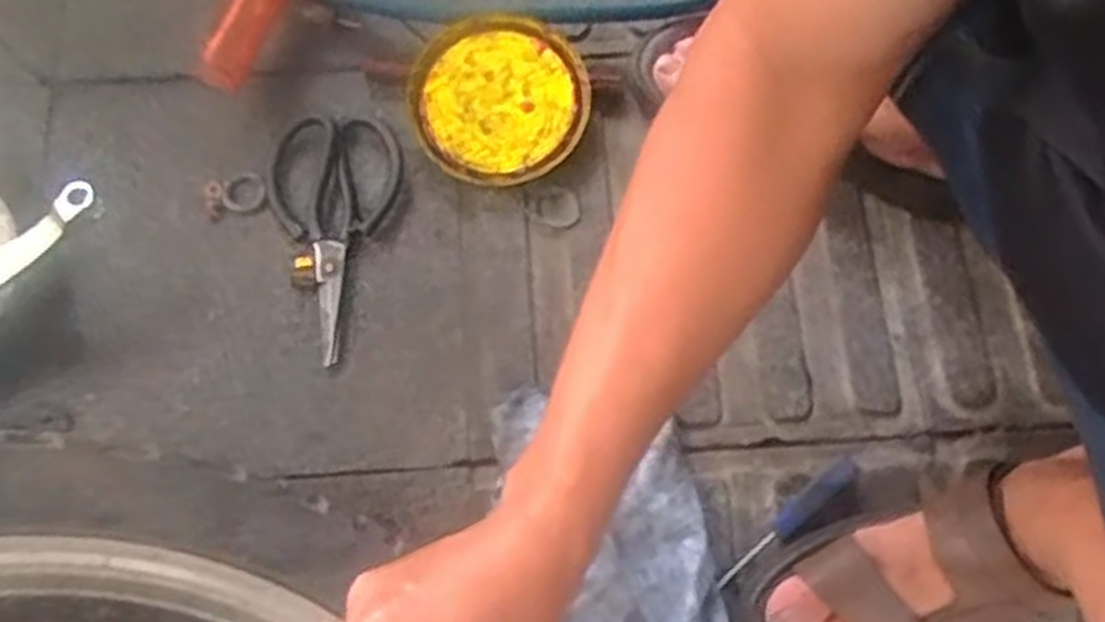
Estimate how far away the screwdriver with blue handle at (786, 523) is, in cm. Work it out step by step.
Opposite edges: (715, 585), (859, 469)
True size ≈ 11.8 cm
Size in pixels = sqrt((859 - 715)^2 + (585 - 469)^2) = 185 px
Focal length ≈ 990 px
Distance from the camera = focal length * true size / size in pixels = 990 * 11.8 / 185 = 63.1 cm
